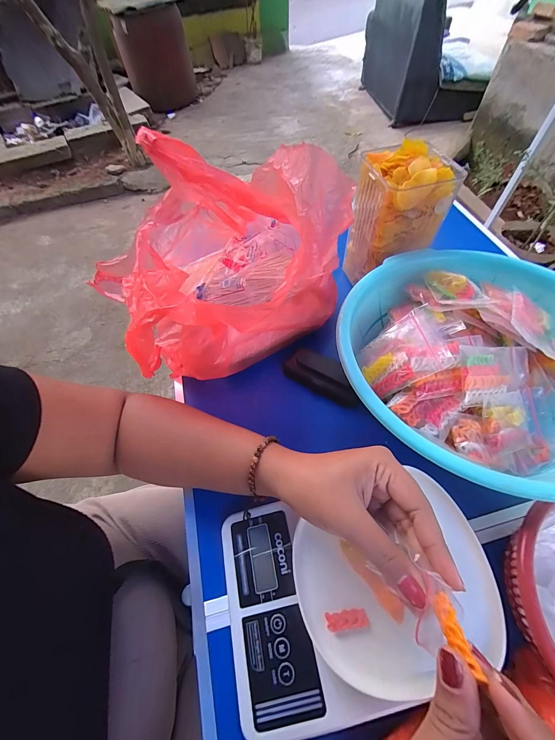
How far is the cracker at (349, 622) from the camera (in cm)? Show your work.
Opposite edges: (326, 624), (367, 617)
True size ≈ 3.3 cm
Size in pixels = √((367 - 326)² + (624 - 617)²) = 42 px
Focal length ≈ 300 px
Distance from the camera = focal length × true size / size in pixels = 300 × 3.3 / 42 = 23.6 cm
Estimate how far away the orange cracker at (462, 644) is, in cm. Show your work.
Opposite edges: (437, 592), (479, 683)
True size ≈ 5.5 cm
Size in pixels = √((479 - 437)² + (683 - 592)²) = 100 px
Distance from the camera = focal length × true size / size in pixels = 300 × 5.5 / 100 = 16.5 cm
